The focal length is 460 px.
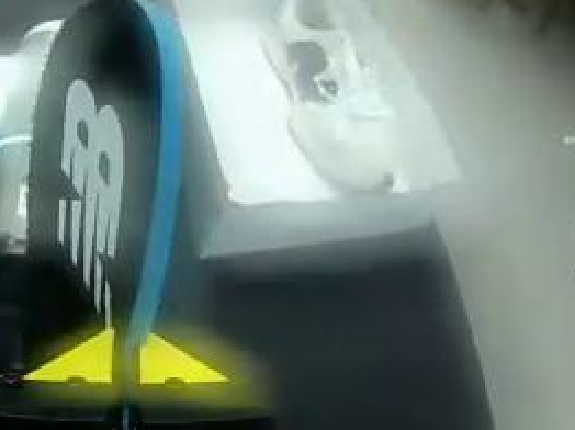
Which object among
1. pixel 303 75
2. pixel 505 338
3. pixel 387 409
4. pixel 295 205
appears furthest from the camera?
pixel 505 338

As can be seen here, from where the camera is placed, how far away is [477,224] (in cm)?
182.3

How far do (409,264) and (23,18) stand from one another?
59.8cm

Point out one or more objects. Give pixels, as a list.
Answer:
- insole [106,191]

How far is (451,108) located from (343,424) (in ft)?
6.552

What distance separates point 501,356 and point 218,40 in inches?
60.45

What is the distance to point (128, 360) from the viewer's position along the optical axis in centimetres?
9.8

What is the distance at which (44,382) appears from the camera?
80mm

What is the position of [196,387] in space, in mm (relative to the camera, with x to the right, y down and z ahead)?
(-17, 35, 89)

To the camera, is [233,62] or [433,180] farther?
[233,62]

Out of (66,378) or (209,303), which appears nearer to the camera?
(66,378)

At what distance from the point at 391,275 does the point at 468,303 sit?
1269 mm

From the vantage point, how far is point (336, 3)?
58.6 cm

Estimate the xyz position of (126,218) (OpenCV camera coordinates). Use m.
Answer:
(-0.038, 0.001, 0.106)

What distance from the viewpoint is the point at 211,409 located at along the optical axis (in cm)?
8.2

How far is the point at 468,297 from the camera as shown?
5.350 ft

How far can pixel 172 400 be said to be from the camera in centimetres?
8.3

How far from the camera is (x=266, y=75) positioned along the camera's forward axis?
59.5 cm
